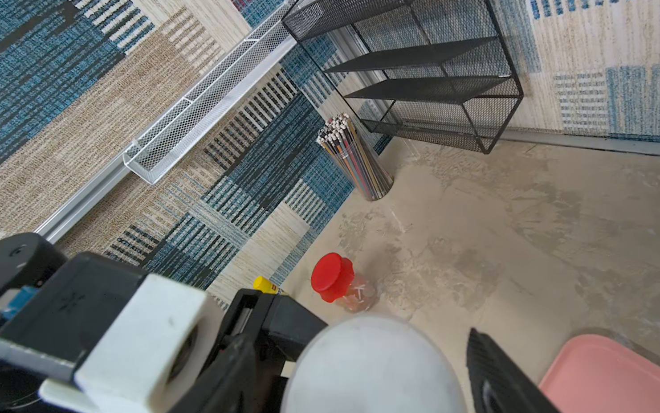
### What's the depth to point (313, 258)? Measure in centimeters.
71.7 cm.

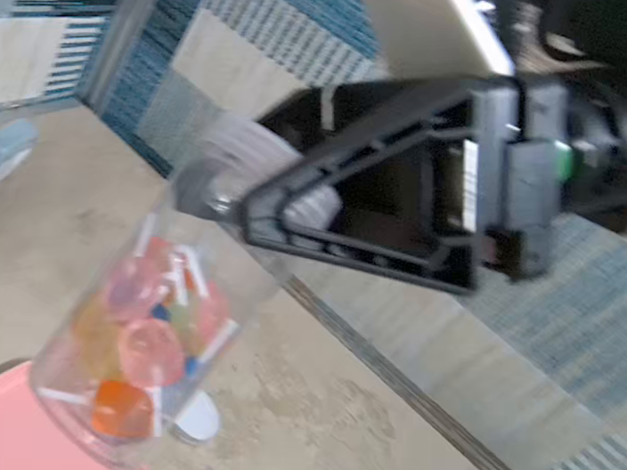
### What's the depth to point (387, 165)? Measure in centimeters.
23.6 cm.

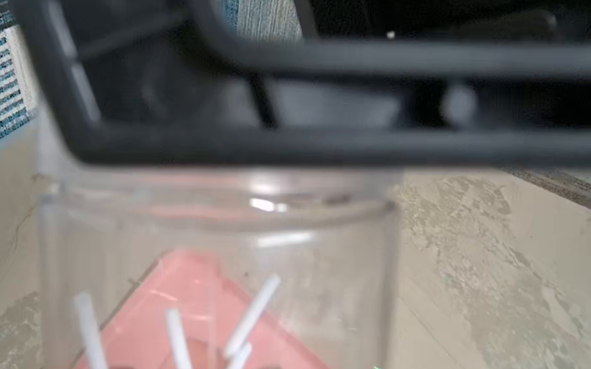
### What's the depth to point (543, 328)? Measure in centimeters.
46.0 cm.

